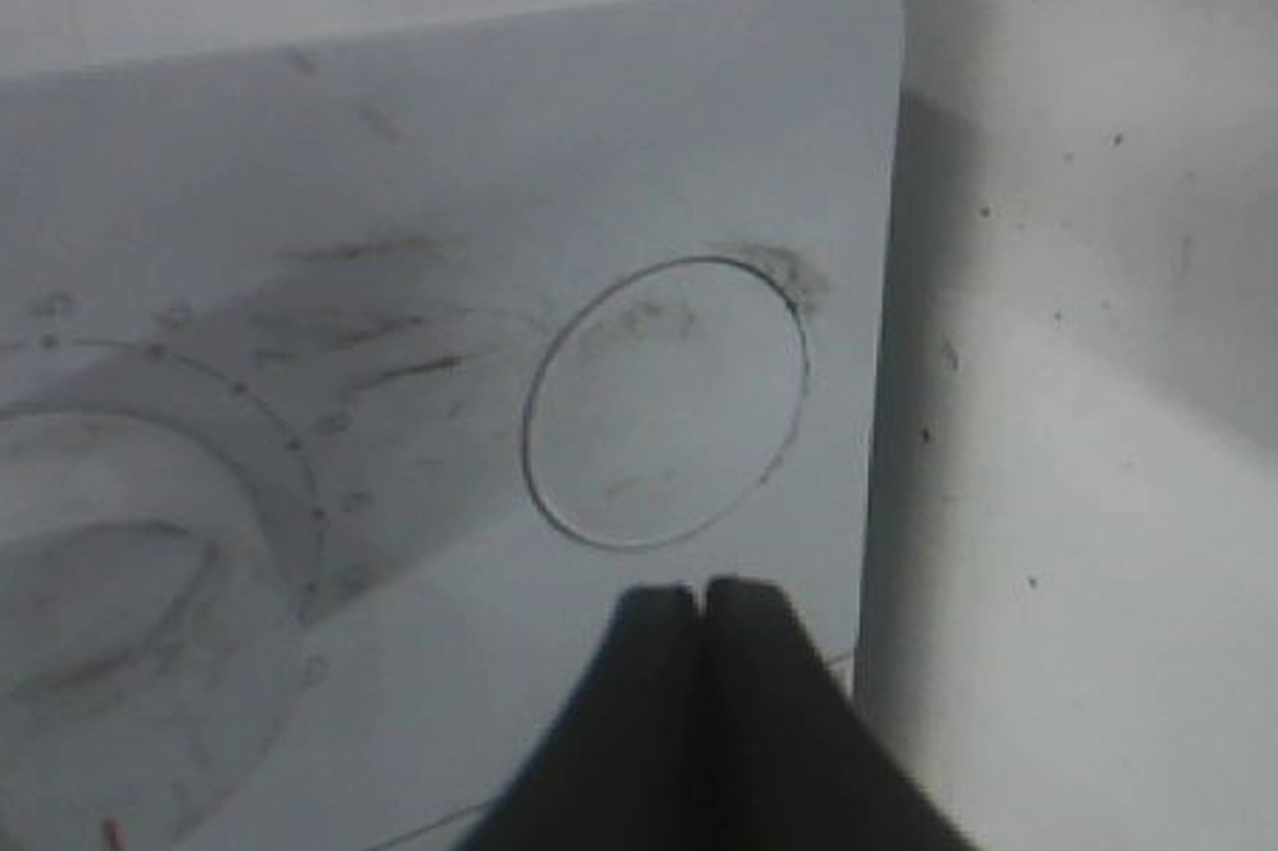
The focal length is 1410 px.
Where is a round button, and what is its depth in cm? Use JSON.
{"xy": [665, 402], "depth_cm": 15.3}
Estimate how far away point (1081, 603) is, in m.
0.17
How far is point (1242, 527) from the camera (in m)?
0.15
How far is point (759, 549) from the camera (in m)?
0.17
